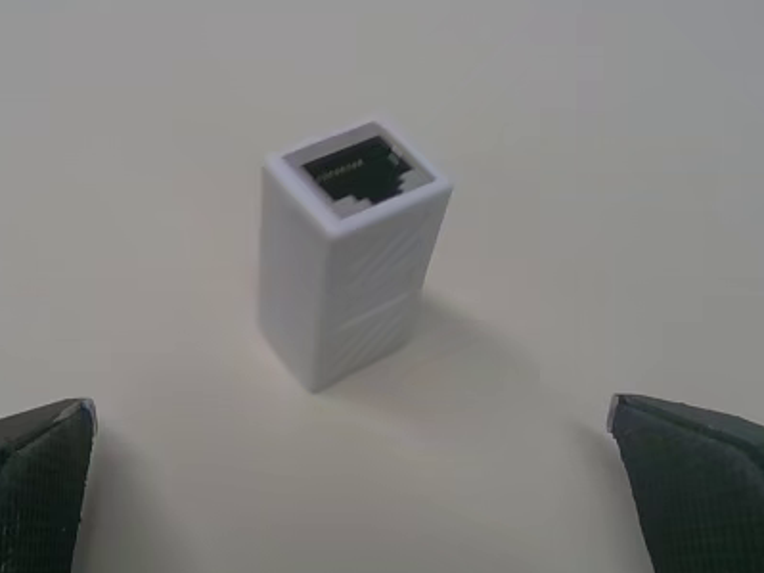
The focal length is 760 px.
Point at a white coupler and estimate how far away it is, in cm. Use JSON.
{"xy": [355, 257], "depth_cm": 9.2}
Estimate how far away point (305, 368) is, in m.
0.111
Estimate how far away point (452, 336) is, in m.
0.121
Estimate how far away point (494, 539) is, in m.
0.103
